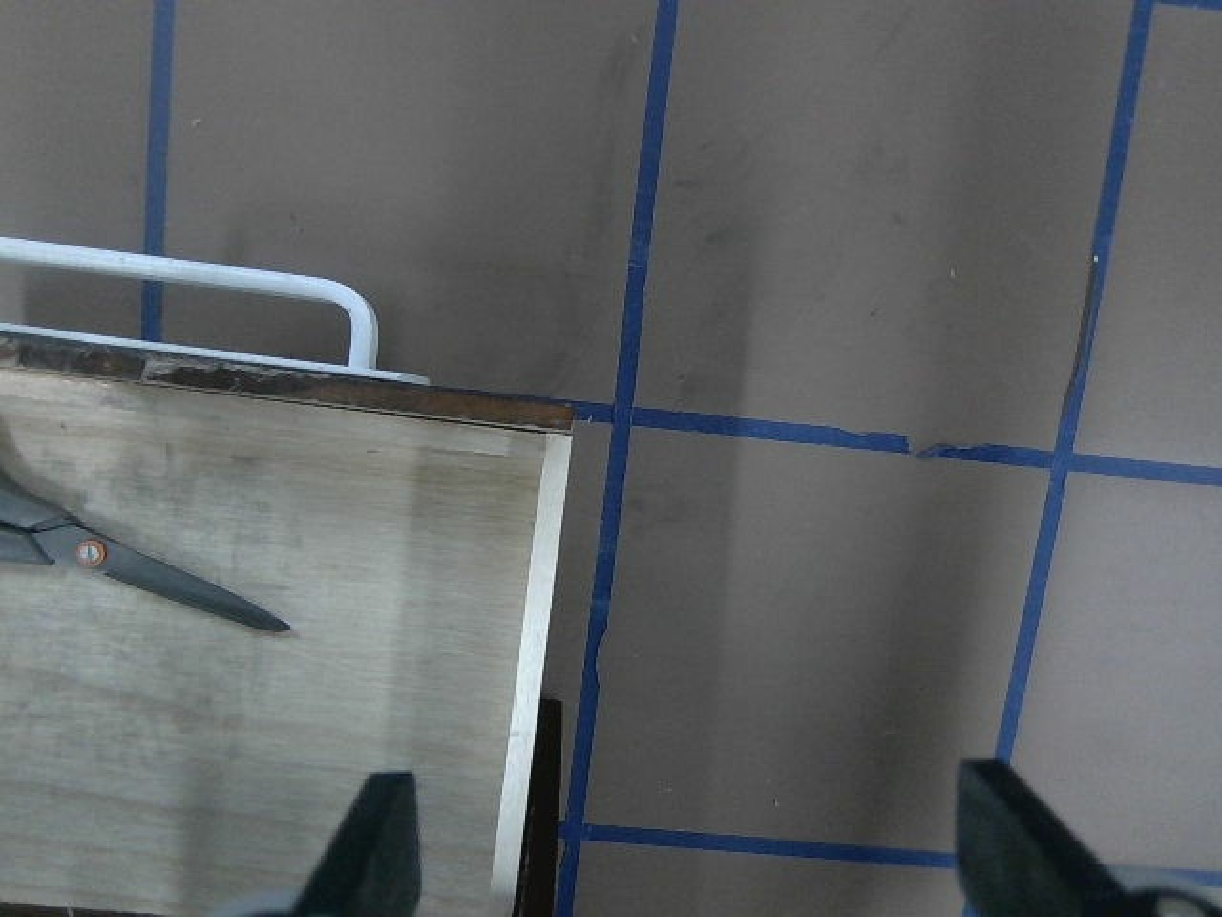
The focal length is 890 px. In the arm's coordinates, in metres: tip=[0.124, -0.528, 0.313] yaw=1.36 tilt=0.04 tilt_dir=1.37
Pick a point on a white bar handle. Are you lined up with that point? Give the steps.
White bar handle: pixel (14, 249)
Going straight down, the gripper lands at: (620, 510)
Error right in the picture ≈ -0.213 m
Error up in the picture ≈ 0.120 m
Picture right, in the arm's axes = (cos(yaw), sin(yaw)) = (cos(1.36), sin(1.36)) = (0.209, 0.978)
Picture up, in the arm's axes = (-sin(yaw), cos(yaw)) = (-0.978, 0.209)
Move = error right * picture right + error up * picture up = -0.213 * (0.209, 0.978) + 0.120 * (-0.978, 0.209) = (-0.162, -0.183) m
New position = tip + move = (0.124, -0.528) + (-0.162, -0.183) = (-0.038, -0.711) m
Distance to move = sqrt((-0.162)^2 + (-0.183)^2) = 0.244 m
Lined up (within 0.02 m)? 0.244 >= 0.02, so no
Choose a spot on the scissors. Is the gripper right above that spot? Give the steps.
Scissors: pixel (41, 533)
Going straight down, the gripper lands at: (620, 510)
Error right in the picture ≈ -0.228 m
Error up in the picture ≈ 0.016 m (as if seen from straight overhead; perspective puts the point's pixel below the landing spot)
Picture right, in the arm's axes = (cos(yaw), sin(yaw)) = (cos(1.36), sin(1.36)) = (0.209, 0.978)
Picture up, in the arm's axes = (-sin(yaw), cos(yaw)) = (-0.978, 0.209)
Move = error right * picture right + error up * picture up = -0.228 * (0.209, 0.978) + 0.016 * (-0.978, 0.209) = (-0.063, -0.220) m
New position = tip + move = (0.124, -0.528) + (-0.063, -0.220) = (0.061, -0.748) m
Distance to move = sqrt((-0.063)^2 + (-0.220)^2) = 0.229 m
Lined up (within 0.02 m)? 0.229 >= 0.02, so no
